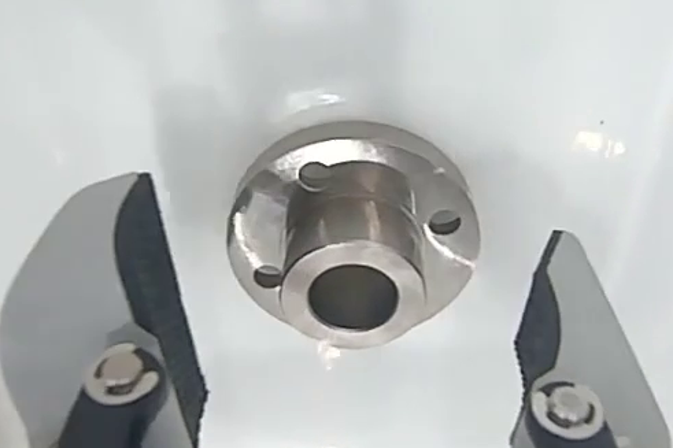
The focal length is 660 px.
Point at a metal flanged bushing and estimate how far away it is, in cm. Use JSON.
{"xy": [351, 228], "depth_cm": 12.6}
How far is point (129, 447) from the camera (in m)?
0.079
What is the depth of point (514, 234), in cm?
15.3
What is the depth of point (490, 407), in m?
0.191
